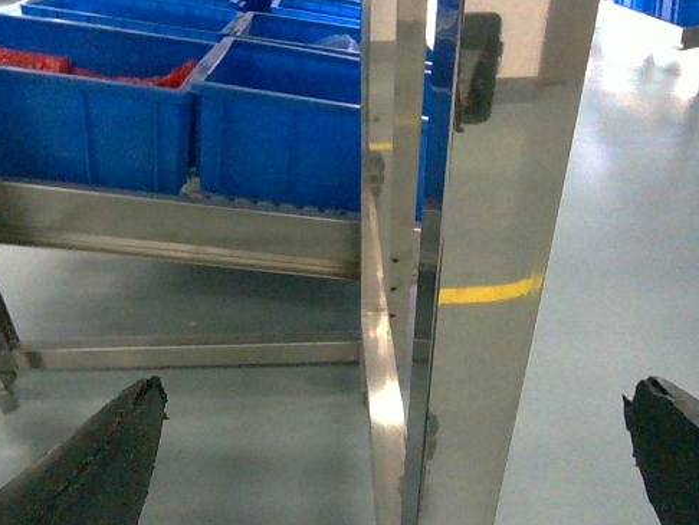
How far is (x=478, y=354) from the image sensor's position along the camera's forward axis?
0.686ft

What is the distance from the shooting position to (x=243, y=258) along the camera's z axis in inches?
35.59

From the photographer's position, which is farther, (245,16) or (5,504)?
(245,16)

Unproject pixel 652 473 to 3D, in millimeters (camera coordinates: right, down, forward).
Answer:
(49, 34, 93)

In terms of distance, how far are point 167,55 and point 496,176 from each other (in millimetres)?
1061

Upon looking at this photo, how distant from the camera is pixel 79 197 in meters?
0.830

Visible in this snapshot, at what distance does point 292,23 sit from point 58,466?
1.539m

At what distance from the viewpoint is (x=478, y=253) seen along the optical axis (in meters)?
0.189

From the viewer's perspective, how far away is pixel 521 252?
18.8 centimetres

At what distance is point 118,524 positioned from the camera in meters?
0.085

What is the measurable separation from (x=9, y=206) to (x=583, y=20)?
880 millimetres

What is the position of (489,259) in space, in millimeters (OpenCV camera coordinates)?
(46, -1, 191)

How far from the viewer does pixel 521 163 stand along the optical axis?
0.559 ft

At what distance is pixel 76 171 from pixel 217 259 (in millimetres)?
249

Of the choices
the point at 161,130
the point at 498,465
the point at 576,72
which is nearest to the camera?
the point at 576,72

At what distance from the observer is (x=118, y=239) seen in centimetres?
87.4

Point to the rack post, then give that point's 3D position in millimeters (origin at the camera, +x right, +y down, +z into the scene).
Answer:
(475, 268), at (42, 2, 192)

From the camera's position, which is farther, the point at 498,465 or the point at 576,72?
the point at 498,465
